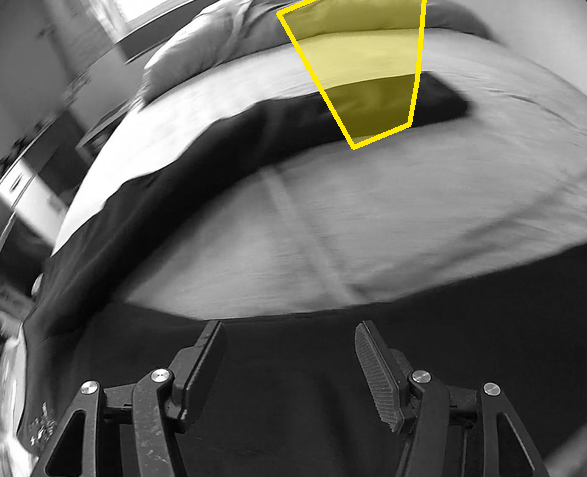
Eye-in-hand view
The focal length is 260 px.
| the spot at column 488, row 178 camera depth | 0.227 m |
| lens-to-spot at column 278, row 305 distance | 0.197 m |
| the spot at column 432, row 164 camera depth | 0.258 m |
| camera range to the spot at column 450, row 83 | 0.394 m |
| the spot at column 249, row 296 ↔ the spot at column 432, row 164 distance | 0.242 m |
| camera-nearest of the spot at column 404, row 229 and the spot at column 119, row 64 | the spot at column 404, row 229 |
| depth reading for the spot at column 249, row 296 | 0.207 m |
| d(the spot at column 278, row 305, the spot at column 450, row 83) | 0.547 m |
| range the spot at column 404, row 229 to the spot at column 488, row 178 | 0.137 m |
